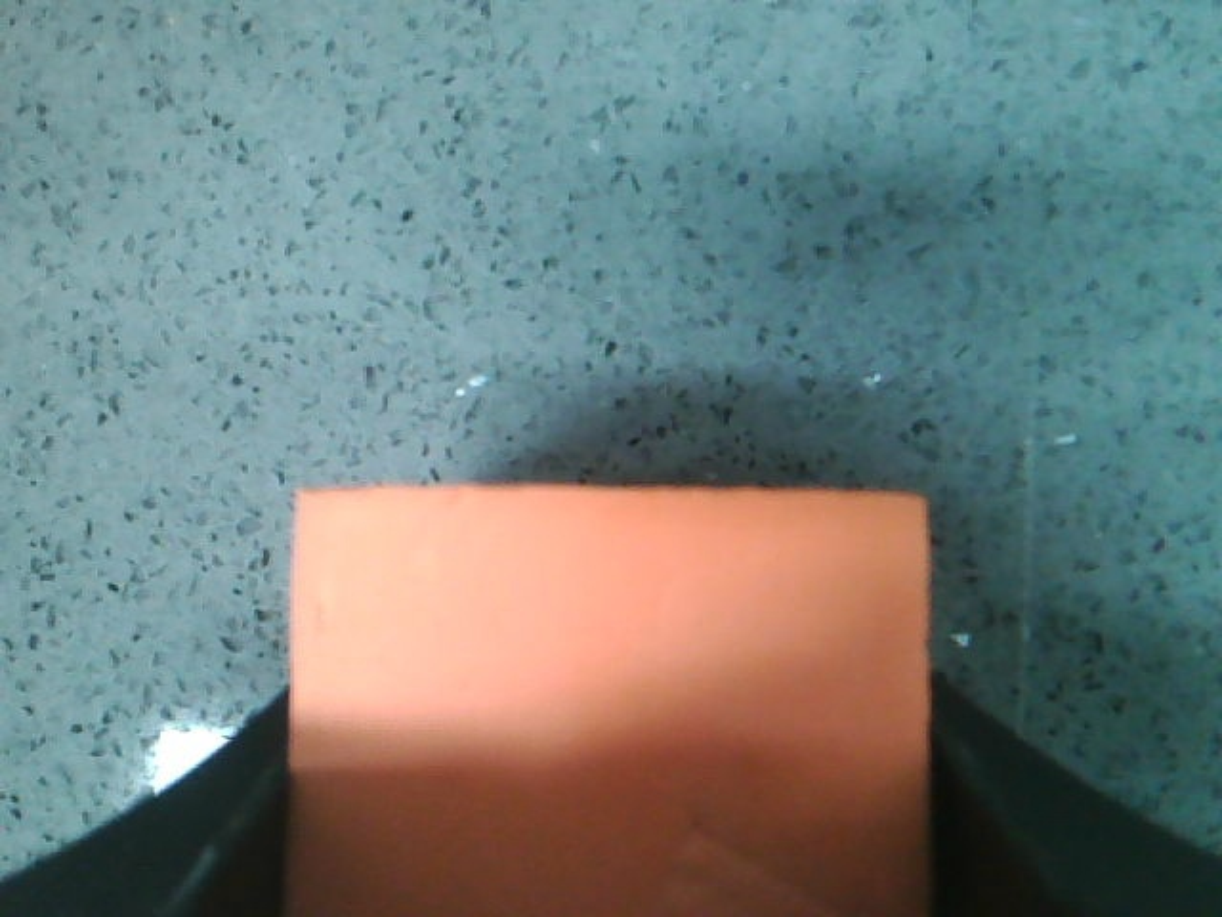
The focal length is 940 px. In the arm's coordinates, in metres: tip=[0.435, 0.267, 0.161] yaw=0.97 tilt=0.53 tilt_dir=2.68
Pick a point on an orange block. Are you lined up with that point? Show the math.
Orange block: pixel (579, 702)
Where the gripper would land: (628, 694)
Gap right in the image: about -0.002 m
Gap up in the image: about 0.003 m
Image right, in the arm's axes = (cos(yaw), sin(yaw)) = (cos(0.97), sin(0.97)) = (0.565, 0.825)
Image up, in the arm's axes = (-sin(yaw), cos(yaw)) = (-0.825, 0.565)
Move = gap right * image right + gap up * image up = -0.002 * (0.565, 0.825) + 0.003 * (-0.825, 0.565) = (-0.004, 0.000) m
New position = tip + move = (0.435, 0.267) + (-0.004, 0.000) = (0.431, 0.267) m
Distance to move = sqrt((-0.004)^2 + 0.000^2) = 0.004 m
Lined up (within 0.02 m)? 0.004 < 0.02, so yes
